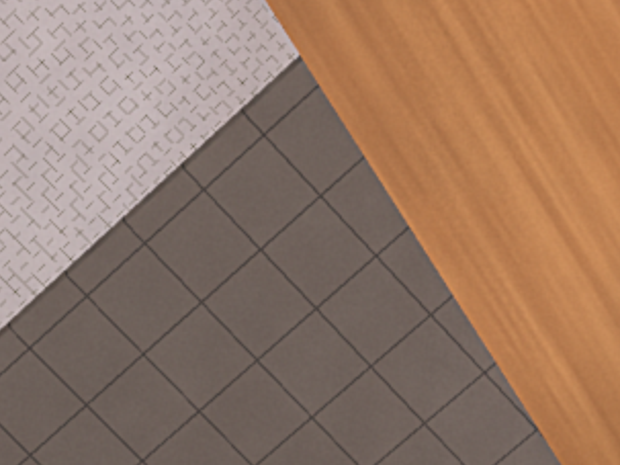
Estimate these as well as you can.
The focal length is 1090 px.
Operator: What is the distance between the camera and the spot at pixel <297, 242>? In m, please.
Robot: Looks like 0.346 m.
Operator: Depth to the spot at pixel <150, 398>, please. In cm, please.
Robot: Roughly 36.3 cm from the viewpoint.
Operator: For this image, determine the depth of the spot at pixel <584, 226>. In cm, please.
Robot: Estimated at 33.5 cm.
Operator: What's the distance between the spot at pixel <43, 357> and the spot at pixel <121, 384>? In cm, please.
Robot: ~2.6 cm
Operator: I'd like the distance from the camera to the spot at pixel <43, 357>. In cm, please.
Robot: 36.4 cm from the camera.
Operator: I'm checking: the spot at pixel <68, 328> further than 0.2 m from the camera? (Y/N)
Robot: Y
